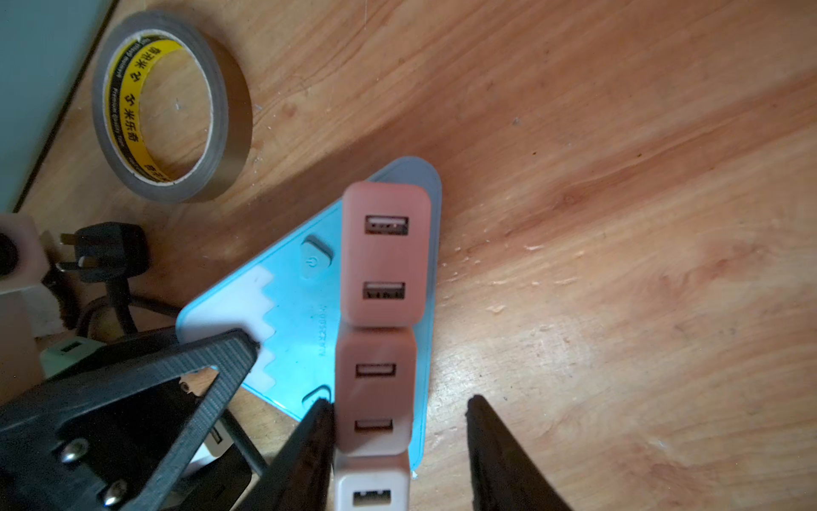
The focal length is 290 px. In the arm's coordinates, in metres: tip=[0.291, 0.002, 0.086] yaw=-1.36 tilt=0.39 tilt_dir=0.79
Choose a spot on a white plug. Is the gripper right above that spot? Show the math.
White plug: pixel (372, 481)
Where the gripper would land: (402, 413)
Offset right in the image: about -0.006 m
Offset up in the image: about -0.012 m
Image right, in the arm's axes = (cos(yaw), sin(yaw)) = (cos(-1.36), sin(-1.36)) = (0.209, -0.978)
Image up, in the arm's axes = (-sin(yaw), cos(yaw)) = (0.978, 0.209)
Move = offset right * image right + offset up * image up = -0.006 * (0.209, -0.978) + (-0.012) * (0.978, 0.209) = (-0.013, 0.003) m
Goal = tip + move = (0.291, 0.002) + (-0.013, 0.003) = (0.278, 0.005) m
Length of the move = sqrt((-0.013)^2 + 0.003^2) = 0.013 m
Lined up (within 0.02 m)? 0.013 < 0.02, so yes
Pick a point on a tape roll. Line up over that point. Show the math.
Tape roll: pixel (172, 111)
Where the gripper would land: (402, 413)
Offset right in the image: about -0.168 m
Offset up in the image: about 0.120 m
Image right, in the arm's axes = (cos(yaw), sin(yaw)) = (cos(-1.36), sin(-1.36)) = (0.209, -0.978)
Image up, in the arm's axes = (-sin(yaw), cos(yaw)) = (0.978, 0.209)
Move = offset right * image right + offset up * image up = -0.168 * (0.209, -0.978) + 0.120 * (0.978, 0.209) = (0.082, 0.189) m
Goal = tip + move = (0.291, 0.002) + (0.082, 0.189) = (0.373, 0.191) m
Length of the move = sqrt(0.082^2 + 0.189^2) = 0.206 m
Lined up before moving (within 0.02 m)? 0.206 >= 0.02, so no
